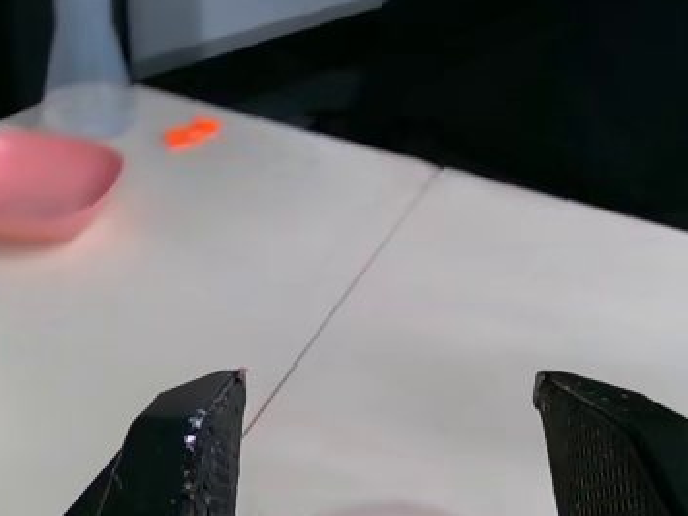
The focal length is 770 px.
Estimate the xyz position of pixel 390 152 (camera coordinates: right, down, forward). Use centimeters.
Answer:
(4.8, -10.8, 80.8)

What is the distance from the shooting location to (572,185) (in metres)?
0.81

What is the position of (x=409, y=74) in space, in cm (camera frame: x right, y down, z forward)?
(7.0, -19.5, 84.6)

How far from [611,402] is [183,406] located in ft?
0.15

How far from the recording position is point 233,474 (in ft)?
0.29

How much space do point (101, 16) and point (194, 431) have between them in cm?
68.2

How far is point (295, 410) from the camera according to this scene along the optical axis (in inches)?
17.41

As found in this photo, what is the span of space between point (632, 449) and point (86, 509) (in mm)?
52

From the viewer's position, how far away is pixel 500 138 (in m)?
0.81

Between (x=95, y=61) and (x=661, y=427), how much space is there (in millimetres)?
697

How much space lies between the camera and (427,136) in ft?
2.73

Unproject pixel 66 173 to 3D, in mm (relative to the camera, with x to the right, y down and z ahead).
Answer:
(-223, -68, 619)

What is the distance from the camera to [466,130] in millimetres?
822

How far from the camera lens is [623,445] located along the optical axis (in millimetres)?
76

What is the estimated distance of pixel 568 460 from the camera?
3.60 inches

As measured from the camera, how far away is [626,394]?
8.5 cm
